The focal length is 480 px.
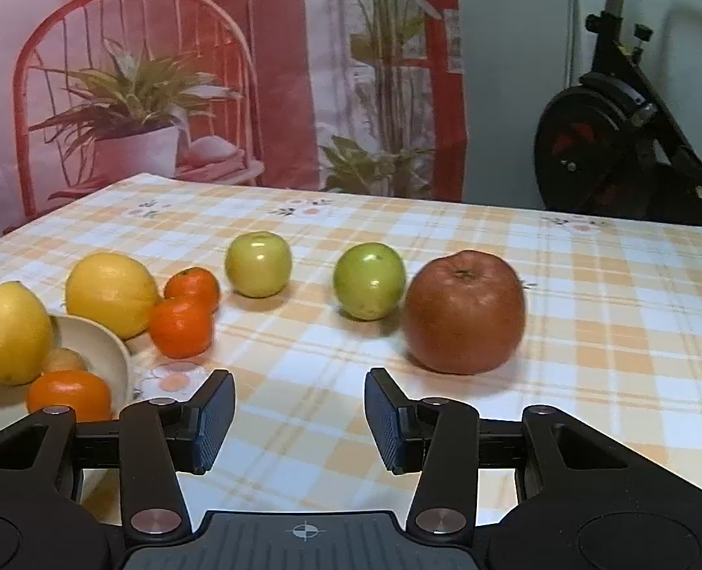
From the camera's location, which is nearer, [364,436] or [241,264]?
[364,436]

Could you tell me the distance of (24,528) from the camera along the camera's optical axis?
0.148ft

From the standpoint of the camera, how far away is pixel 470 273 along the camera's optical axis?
234 mm

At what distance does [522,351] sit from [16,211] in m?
0.736

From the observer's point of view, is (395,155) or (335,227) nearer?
(335,227)

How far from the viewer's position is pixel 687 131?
3.661 ft

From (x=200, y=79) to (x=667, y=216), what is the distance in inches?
44.05

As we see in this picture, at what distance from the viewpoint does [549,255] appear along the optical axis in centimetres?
36.8

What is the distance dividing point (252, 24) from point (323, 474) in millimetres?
755

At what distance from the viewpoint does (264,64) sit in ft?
2.505

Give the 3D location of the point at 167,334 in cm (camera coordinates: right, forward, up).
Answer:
(-10.3, 25.9, -2.9)

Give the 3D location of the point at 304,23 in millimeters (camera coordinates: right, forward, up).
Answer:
(-74, 769, 466)

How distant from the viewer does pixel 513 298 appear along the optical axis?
0.227 meters

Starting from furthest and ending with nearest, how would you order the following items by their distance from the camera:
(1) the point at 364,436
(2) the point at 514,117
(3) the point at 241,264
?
1. (2) the point at 514,117
2. (3) the point at 241,264
3. (1) the point at 364,436

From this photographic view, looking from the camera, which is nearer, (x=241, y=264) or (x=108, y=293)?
(x=108, y=293)

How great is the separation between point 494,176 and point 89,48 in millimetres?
1277

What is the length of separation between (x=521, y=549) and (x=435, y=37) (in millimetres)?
1047

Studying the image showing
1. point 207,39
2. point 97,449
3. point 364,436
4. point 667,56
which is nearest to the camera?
point 97,449

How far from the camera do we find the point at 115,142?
0.677 m

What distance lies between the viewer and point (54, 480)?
59mm

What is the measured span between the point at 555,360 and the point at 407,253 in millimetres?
166

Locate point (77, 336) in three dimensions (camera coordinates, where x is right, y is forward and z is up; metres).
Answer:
(-0.162, 0.255, -0.032)

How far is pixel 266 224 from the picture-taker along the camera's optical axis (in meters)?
0.460
